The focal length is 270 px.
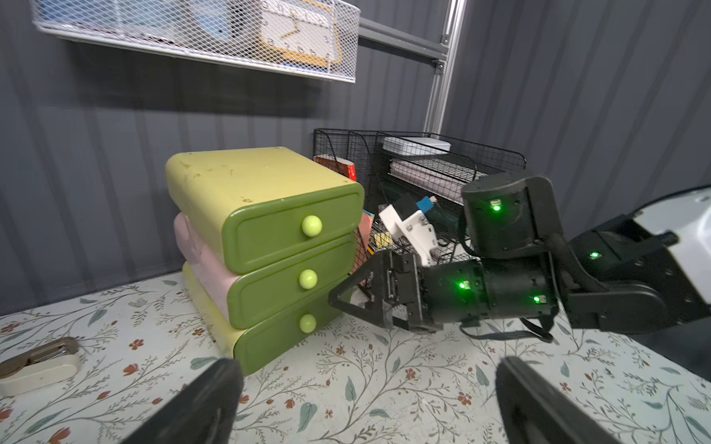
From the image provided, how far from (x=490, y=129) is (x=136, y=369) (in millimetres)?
835

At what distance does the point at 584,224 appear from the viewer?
57.2 centimetres

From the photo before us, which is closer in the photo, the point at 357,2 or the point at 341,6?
the point at 341,6

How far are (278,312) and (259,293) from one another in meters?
0.048

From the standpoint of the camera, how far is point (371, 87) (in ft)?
2.186

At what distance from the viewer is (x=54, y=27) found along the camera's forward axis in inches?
10.89

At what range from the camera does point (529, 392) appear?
75 millimetres

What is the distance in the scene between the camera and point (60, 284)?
46.0cm

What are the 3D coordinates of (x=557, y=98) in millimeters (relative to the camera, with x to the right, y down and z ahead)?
(446, -255, 575)

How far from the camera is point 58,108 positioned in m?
0.383

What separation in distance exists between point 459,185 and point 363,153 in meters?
0.263

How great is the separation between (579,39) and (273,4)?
59.7cm

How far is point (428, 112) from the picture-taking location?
32.02 inches

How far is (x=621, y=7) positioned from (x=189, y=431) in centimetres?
79.6

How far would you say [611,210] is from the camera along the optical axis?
532mm

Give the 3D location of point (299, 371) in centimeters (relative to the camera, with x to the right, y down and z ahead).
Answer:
(-7.7, 19.2, 37.4)

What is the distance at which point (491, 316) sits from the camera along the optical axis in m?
0.243

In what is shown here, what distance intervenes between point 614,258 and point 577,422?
0.205 meters

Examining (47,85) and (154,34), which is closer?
(154,34)

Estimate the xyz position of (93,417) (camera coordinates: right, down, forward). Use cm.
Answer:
(-28.5, 20.0, 30.5)

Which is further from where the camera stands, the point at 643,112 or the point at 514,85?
the point at 514,85

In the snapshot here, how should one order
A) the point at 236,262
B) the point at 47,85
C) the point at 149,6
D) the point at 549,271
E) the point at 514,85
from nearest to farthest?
the point at 549,271 → the point at 236,262 → the point at 149,6 → the point at 47,85 → the point at 514,85

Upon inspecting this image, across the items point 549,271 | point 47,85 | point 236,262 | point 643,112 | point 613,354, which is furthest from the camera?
point 643,112
